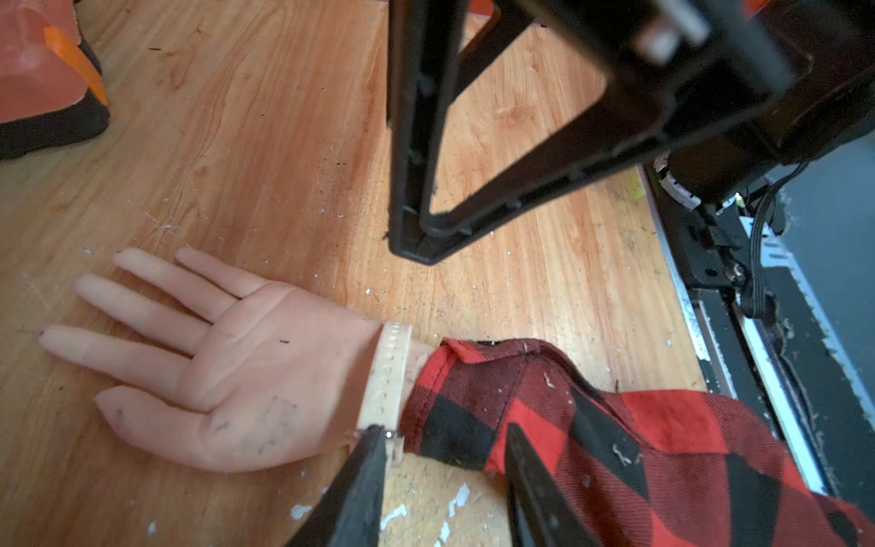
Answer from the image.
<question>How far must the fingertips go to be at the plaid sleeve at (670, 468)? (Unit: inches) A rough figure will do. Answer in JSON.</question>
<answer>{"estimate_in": 4}</answer>
